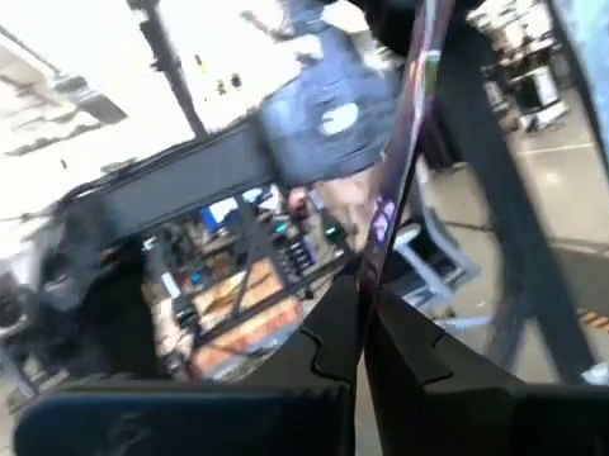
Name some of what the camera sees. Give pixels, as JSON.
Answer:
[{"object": "purple sheen", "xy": [406, 89]}]

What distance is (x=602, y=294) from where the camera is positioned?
2.029 meters

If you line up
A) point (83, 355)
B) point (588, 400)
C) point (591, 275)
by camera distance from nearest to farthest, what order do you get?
point (588, 400), point (83, 355), point (591, 275)

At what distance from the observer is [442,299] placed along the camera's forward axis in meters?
1.700

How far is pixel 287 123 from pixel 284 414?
0.189 metres

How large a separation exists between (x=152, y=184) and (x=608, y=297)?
7.919 ft

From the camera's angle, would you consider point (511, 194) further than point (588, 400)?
Yes

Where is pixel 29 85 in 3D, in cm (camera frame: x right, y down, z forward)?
(-229.8, -119.7, 354.9)

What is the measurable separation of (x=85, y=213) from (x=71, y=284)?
0.053m

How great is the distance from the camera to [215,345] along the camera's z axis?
1511 millimetres

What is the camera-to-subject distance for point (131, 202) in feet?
0.887

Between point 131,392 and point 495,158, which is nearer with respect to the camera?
point 131,392

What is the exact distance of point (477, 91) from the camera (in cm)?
31.6

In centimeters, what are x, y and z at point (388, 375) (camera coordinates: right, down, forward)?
(1.7, 2.9, 7.9)

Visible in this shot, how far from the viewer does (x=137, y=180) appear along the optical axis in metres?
0.263

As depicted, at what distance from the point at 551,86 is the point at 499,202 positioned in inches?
182.89

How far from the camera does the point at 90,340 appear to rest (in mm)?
301

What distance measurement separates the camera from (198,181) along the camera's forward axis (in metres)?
0.254
